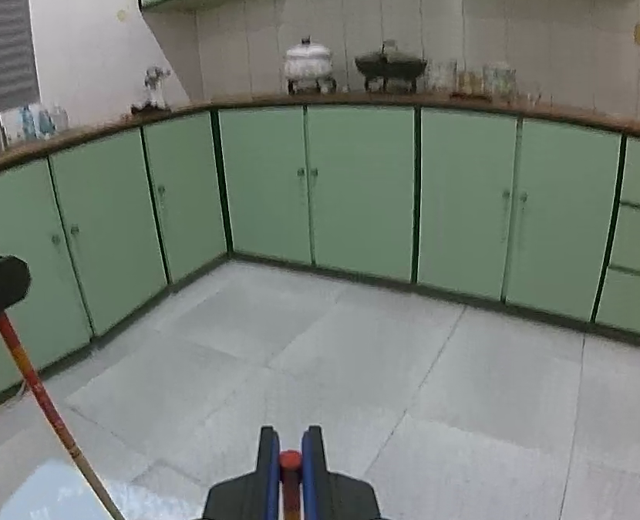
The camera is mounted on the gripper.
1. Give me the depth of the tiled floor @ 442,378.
140.3cm
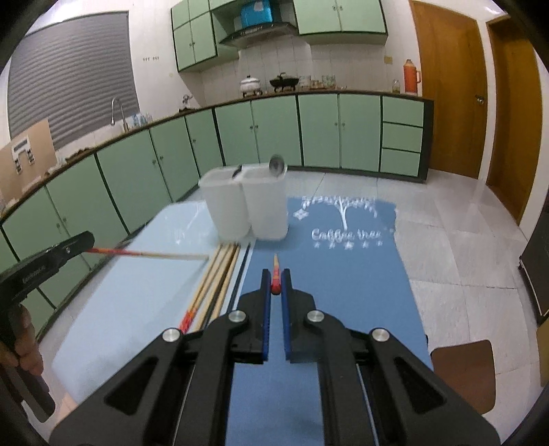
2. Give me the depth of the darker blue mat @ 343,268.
31.2cm
